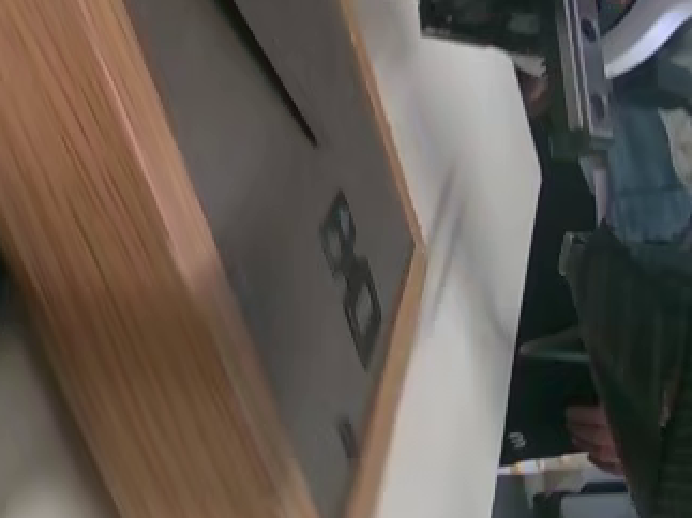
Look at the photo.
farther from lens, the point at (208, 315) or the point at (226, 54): point at (226, 54)
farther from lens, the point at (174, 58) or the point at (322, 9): point at (322, 9)
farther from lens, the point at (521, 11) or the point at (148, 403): point at (521, 11)
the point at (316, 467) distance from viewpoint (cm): 11.1
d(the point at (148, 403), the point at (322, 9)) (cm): 9.3
